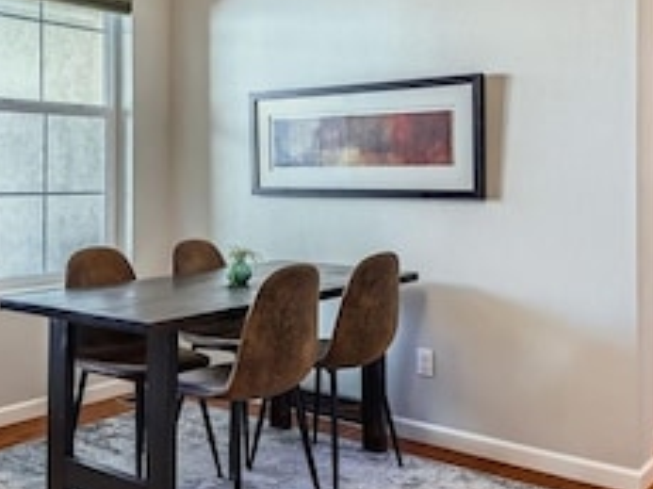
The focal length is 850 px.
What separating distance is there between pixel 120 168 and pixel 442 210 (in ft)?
5.95

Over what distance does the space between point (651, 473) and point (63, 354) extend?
2.23 metres

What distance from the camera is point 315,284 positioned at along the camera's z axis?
9.20 feet

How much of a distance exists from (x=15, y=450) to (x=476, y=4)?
2677 mm

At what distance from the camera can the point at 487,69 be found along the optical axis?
11.4 ft

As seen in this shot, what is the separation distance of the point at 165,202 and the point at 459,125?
1880 millimetres

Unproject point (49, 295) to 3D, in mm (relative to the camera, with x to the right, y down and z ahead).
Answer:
(-987, 172, 3013)

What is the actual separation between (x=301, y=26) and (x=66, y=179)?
1.41m

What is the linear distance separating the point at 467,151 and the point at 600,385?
104cm

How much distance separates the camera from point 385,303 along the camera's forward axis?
325 cm

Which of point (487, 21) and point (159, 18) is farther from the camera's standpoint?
point (159, 18)

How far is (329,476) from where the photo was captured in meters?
3.35

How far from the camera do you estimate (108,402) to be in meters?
4.34

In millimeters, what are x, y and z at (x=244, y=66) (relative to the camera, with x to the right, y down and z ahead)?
(-430, -933, 4325)

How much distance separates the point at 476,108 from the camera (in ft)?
11.4

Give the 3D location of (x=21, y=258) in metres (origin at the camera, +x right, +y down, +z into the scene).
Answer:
(-1.47, 0.06, 4.06)

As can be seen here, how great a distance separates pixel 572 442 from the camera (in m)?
3.40

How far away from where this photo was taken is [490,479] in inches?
132

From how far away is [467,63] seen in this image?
354 centimetres

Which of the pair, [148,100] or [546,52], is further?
[148,100]

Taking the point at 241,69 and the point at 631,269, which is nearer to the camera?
the point at 631,269
